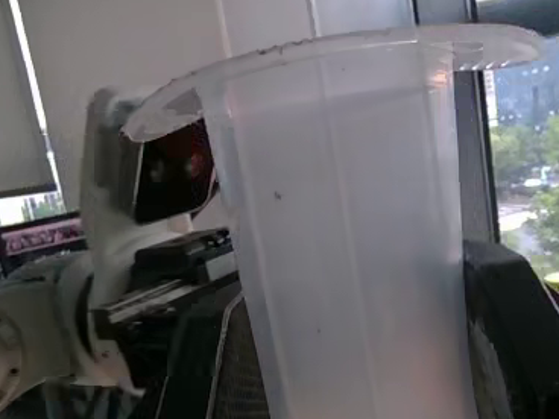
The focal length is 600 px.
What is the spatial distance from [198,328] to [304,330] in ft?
0.048

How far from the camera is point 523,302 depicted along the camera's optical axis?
2.85 inches

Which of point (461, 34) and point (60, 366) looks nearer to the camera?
point (461, 34)

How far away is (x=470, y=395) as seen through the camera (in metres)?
0.086

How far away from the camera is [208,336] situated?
0.254 feet

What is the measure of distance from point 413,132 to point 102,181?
0.503 feet

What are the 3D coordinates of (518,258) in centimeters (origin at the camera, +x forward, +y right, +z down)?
(8.1, 3.3, 0.7)

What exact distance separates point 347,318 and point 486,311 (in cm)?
1.8

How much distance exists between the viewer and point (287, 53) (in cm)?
7.7

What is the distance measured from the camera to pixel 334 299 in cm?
8.0

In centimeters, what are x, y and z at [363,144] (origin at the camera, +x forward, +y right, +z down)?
(7.8, 1.1, -0.8)

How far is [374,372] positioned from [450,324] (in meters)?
0.013

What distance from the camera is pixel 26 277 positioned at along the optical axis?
25.8 centimetres

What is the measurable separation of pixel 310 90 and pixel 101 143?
0.464ft

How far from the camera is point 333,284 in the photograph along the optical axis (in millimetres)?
79

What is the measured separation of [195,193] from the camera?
0.220 metres

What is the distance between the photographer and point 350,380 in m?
0.082

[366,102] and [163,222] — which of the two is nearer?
[366,102]

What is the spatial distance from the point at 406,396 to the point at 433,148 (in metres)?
0.035

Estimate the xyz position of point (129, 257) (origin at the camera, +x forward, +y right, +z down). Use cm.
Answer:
(22.0, -5.4, 1.8)

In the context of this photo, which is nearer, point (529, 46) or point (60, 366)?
point (529, 46)
